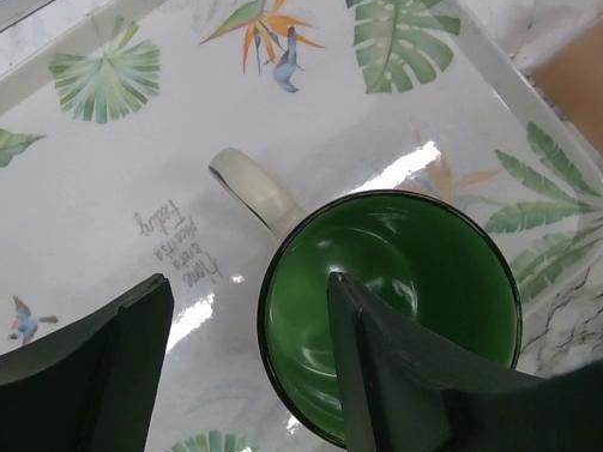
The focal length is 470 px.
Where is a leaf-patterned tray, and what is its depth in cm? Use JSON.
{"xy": [317, 50], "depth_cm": 30.4}
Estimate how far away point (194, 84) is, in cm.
30.0
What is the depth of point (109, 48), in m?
0.302
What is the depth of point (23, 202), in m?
0.291
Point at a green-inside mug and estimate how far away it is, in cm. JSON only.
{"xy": [430, 263], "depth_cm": 23.5}
